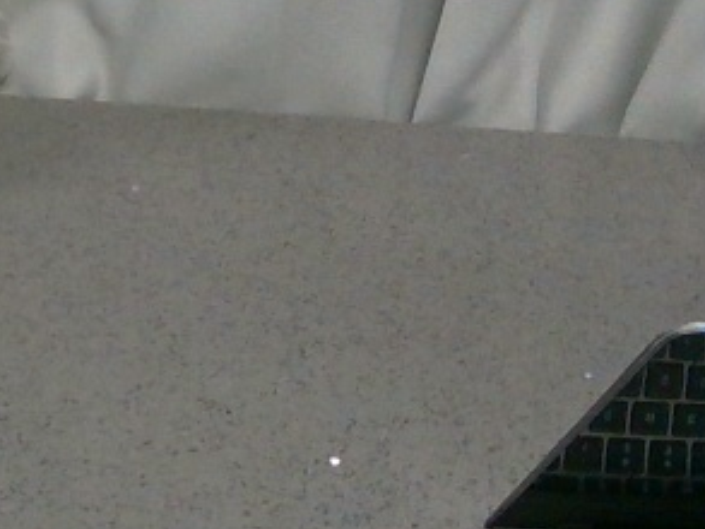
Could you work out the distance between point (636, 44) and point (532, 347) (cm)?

Close to 28.1 cm.

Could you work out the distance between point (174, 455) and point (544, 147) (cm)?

Close to 38.3 cm.

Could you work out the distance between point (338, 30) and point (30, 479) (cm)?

Close to 37.8 cm.

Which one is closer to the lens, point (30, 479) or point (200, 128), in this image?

Point (30, 479), I think.

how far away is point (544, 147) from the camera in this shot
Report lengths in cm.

Roughly 70.8 cm from the viewpoint.

